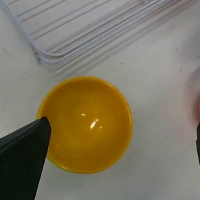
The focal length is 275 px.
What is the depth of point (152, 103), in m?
0.423
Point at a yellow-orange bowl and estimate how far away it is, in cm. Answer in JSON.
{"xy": [86, 124], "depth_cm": 35.1}
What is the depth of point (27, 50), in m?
0.372
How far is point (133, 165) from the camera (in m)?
0.391
